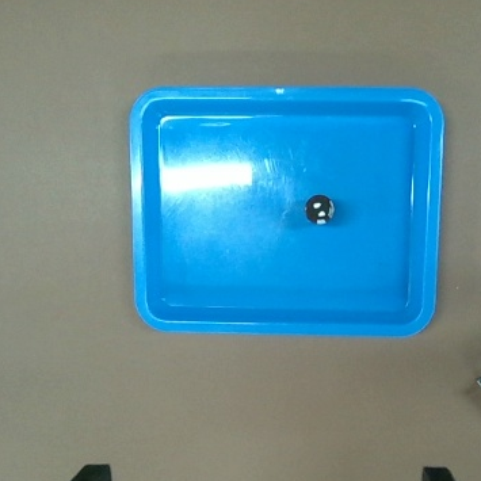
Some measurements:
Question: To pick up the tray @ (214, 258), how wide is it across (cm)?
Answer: Approximately 33.5 centimeters.

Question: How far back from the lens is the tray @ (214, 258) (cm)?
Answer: 60.5 centimeters or so.

